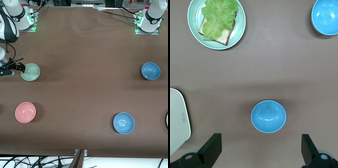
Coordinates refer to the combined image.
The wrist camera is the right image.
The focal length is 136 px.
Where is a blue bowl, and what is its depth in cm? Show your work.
Position in the image: (268, 116)
Endpoints: (251, 116), (286, 116)
Size in pixels = 286 − 251 = 35 px
Actual size ≈ 13.6 cm
Distance from the camera = focal length × actual size ÷ size in pixels = 136 × 13.6 ÷ 35 = 52.8 cm
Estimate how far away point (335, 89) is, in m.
0.559
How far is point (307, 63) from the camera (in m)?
0.534
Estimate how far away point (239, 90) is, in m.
0.547
